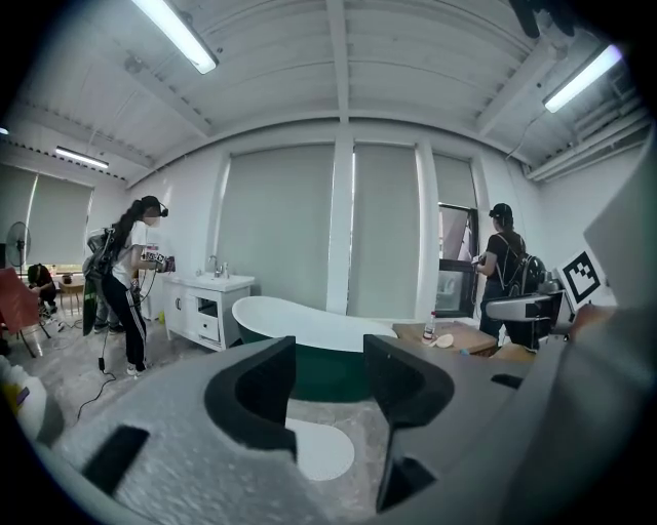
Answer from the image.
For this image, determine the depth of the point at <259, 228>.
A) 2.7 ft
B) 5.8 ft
B
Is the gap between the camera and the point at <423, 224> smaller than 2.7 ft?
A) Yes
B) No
B
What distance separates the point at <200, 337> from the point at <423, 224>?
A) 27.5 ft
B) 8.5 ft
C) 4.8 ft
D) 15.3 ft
B
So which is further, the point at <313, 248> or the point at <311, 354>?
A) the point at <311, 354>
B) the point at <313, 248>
B
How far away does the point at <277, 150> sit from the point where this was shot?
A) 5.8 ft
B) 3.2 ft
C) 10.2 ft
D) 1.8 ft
A
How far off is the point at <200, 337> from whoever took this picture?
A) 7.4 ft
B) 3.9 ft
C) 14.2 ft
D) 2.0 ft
B
